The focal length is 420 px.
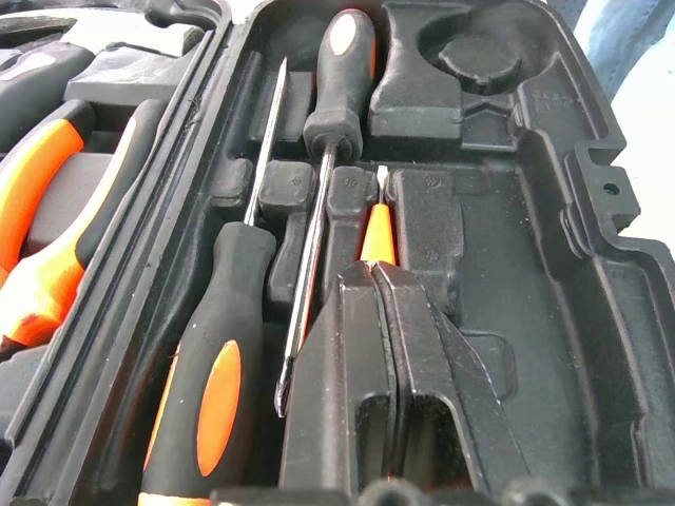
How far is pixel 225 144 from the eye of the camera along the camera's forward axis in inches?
5.89

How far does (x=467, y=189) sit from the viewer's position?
155mm

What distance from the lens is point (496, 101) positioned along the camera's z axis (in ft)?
0.54

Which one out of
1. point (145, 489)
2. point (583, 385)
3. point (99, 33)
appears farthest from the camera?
point (99, 33)

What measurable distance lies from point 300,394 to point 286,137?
117mm

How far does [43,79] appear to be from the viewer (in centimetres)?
17.2

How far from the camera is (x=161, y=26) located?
0.680 ft

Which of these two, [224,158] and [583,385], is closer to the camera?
[583,385]

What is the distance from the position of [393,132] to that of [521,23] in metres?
0.09

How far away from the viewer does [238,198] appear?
137 millimetres

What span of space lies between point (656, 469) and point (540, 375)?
0.03m

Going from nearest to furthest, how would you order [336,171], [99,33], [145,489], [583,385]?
[145,489], [583,385], [336,171], [99,33]

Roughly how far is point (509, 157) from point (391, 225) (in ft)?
0.20

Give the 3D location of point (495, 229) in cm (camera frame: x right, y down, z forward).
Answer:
(5.5, -0.9, 14.5)

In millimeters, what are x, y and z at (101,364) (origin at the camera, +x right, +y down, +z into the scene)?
(-58, 27, 102)

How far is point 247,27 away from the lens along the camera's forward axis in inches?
7.17

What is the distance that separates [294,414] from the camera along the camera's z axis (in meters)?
0.07

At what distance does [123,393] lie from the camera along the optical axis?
10.1 centimetres

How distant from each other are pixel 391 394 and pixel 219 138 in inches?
4.78

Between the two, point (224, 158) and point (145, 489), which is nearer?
point (145, 489)

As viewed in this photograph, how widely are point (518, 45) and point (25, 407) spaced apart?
22.1cm

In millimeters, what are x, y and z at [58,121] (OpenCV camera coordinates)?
(-106, -51, 158)

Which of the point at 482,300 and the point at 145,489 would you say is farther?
the point at 482,300
